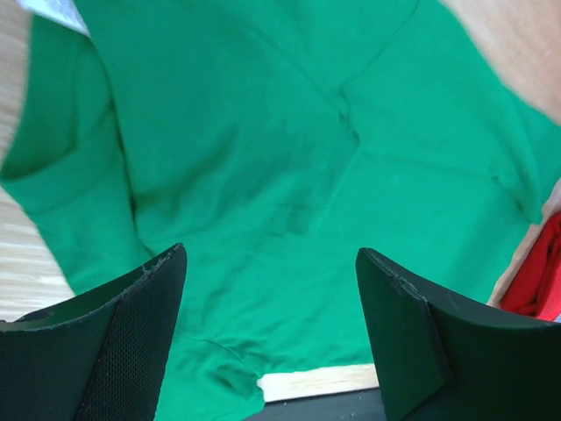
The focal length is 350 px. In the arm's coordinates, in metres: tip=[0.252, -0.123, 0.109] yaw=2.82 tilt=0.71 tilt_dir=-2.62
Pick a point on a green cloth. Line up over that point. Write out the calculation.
Green cloth: pixel (279, 136)
Where the gripper would land: (203, 194)
Error right in the picture ≈ 0.056 m
Error up in the picture ≈ 0.034 m
Picture right, in the arm's axes = (cos(yaw), sin(yaw)) = (cos(2.82), sin(2.82)) = (-0.949, 0.316)
Picture up, in the arm's axes = (-sin(yaw), cos(yaw)) = (-0.316, -0.949)
Move = error right × picture right + error up × picture up = 0.056 × (-0.949, 0.316) + 0.034 × (-0.316, -0.949) = (-0.064, -0.015) m
Target = tip + move = (0.252, -0.123) + (-0.064, -0.015) = (0.188, -0.138) m
Distance to move = √((-0.064)² + (-0.015)²) = 0.066 m
Lined up before the move (within 0.02 m)? 0.066 ≥ 0.02, so no
